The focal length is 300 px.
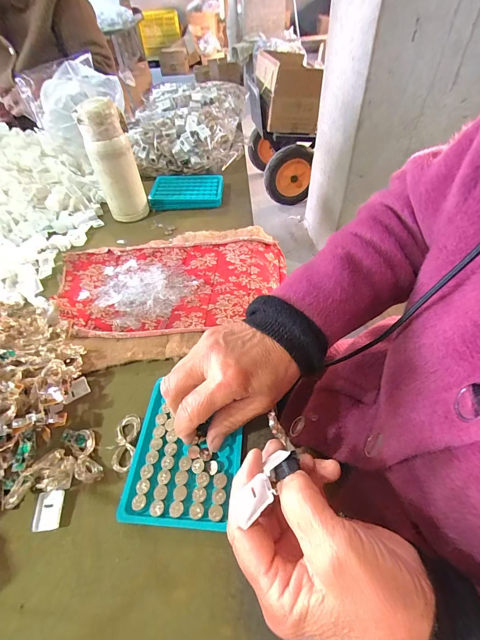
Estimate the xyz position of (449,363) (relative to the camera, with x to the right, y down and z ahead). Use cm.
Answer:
(16.6, 3.4, 24.0)

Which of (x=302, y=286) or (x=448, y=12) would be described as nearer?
(x=302, y=286)

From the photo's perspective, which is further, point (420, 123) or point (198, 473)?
point (420, 123)

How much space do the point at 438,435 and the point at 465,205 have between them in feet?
0.588

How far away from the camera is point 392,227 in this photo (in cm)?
30.4

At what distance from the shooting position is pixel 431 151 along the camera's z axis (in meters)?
0.303

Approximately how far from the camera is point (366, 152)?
106.0 cm

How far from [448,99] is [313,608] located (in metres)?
1.317

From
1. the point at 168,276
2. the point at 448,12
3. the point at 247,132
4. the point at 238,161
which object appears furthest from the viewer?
the point at 247,132

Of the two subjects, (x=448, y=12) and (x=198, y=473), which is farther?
(x=448, y=12)

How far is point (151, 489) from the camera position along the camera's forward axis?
0.825ft

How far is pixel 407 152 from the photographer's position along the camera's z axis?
1.053 metres

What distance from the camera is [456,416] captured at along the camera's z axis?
0.222 metres

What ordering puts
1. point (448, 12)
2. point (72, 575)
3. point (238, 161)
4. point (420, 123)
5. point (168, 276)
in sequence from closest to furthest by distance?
point (72, 575)
point (168, 276)
point (238, 161)
point (448, 12)
point (420, 123)

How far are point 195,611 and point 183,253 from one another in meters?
0.394

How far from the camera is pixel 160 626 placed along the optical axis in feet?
0.666

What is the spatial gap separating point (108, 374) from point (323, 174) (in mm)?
1319

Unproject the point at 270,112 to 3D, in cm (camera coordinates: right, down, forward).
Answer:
(15.1, -103.0, 150.7)

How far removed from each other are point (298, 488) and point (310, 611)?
0.179 ft

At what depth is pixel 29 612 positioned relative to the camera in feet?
0.700

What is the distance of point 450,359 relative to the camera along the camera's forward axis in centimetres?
23.8

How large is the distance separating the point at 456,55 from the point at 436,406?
3.789 ft

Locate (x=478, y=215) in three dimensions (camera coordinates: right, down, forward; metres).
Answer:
(0.177, -0.077, 0.225)
